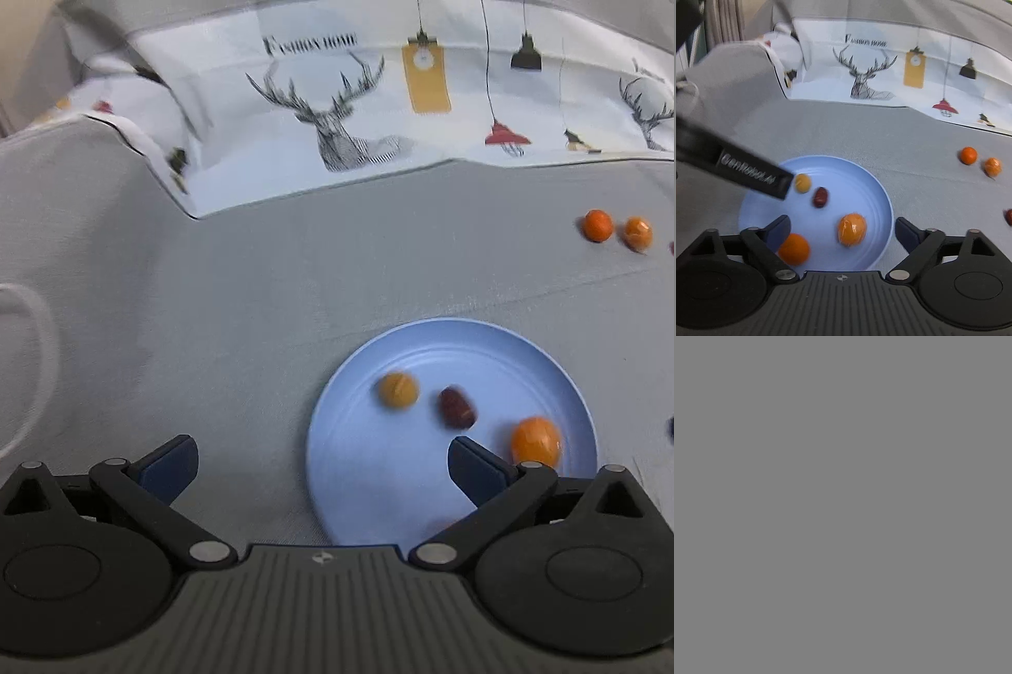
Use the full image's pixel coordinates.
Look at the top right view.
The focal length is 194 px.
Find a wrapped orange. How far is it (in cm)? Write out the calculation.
Pixel: (852, 228)
Endpoints: (852, 213), (852, 246)
Span in pixels = 246 - 213 = 33 px
Physical span ~ 4.0 cm
Distance from the camera = focal length * physical span / span in pixels = 194 * 4.0 / 33 = 23.5 cm
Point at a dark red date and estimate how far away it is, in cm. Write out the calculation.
Pixel: (821, 197)
Endpoints: (816, 207), (825, 188)
Span in pixels = sqrt((825 - 816)**2 + (207 - 188)**2) = 21 px
Physical span ~ 2.9 cm
Distance from the camera = focal length * physical span / span in pixels = 194 * 2.9 / 21 = 26.8 cm
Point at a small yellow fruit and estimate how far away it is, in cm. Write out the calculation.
Pixel: (802, 183)
Endpoints: (803, 173), (803, 193)
Span in pixels = 193 - 173 = 20 px
Physical span ~ 2.9 cm
Distance from the camera = focal length * physical span / span in pixels = 194 * 2.9 / 20 = 28.1 cm
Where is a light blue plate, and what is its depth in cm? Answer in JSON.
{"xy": [845, 165], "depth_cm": 29.8}
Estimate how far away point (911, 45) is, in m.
0.446
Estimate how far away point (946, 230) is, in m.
0.243
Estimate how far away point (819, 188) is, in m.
0.265
